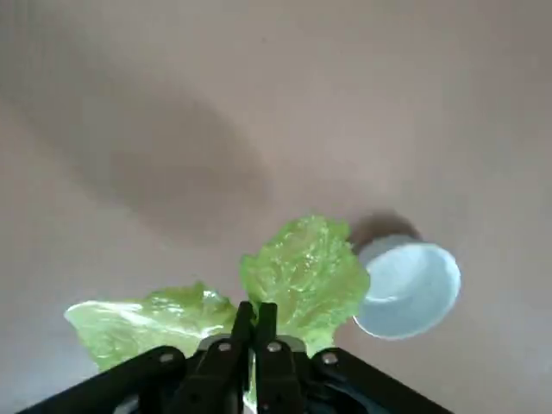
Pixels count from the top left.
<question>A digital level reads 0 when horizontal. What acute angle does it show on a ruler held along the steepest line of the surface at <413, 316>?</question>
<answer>approx. 58°</answer>
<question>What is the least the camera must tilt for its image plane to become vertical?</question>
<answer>approx. 67°</answer>
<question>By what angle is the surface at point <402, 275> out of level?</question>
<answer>approx. 3°</answer>
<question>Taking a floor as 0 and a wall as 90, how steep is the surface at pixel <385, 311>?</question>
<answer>approx. 66°</answer>
